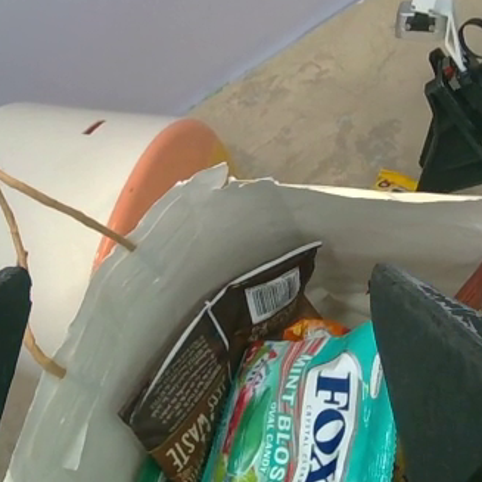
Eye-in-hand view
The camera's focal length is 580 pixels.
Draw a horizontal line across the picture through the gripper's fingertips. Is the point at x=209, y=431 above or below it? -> below
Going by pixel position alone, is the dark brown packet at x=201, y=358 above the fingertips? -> no
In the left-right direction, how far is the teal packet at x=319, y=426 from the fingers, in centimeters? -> right: 5.4
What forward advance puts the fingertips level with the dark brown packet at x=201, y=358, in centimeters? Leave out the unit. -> 7.6
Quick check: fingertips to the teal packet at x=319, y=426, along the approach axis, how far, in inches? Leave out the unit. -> 0.9
